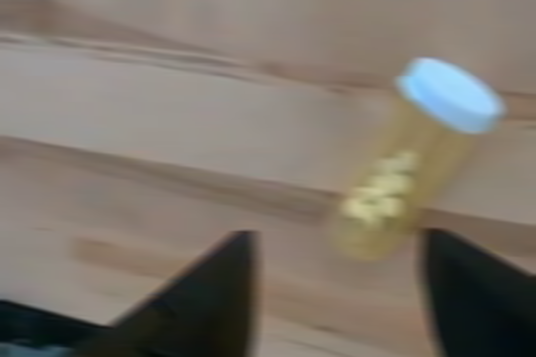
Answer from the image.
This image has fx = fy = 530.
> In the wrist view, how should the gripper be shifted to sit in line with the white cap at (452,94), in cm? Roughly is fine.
right by 3, then up by 2
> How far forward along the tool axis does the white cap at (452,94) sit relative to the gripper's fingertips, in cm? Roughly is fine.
4
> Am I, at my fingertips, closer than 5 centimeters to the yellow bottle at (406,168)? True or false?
false
